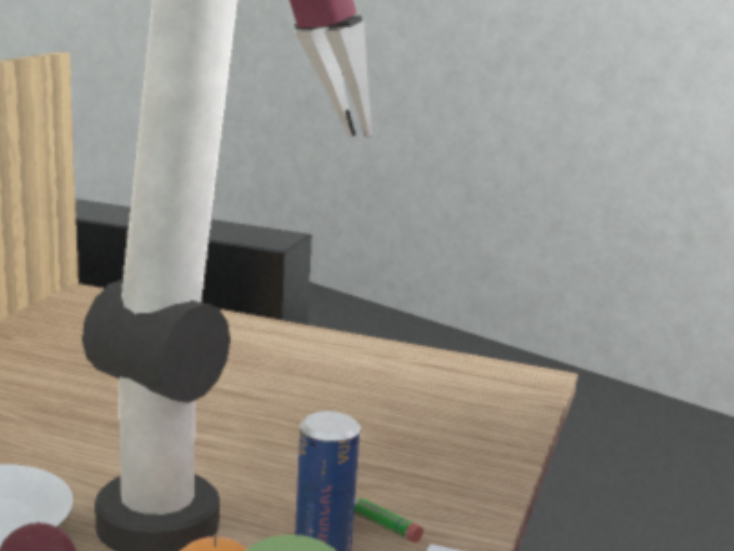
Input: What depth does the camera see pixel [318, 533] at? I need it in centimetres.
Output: 90.8
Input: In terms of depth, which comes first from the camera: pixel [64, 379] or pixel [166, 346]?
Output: pixel [166, 346]
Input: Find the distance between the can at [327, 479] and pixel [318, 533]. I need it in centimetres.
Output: 5.6
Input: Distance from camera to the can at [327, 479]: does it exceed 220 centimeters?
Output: No
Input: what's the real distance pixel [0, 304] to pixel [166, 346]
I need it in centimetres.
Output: 69.2
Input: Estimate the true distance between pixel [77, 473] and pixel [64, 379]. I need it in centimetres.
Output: 24.5
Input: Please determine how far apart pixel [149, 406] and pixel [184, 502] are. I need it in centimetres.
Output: 10.8
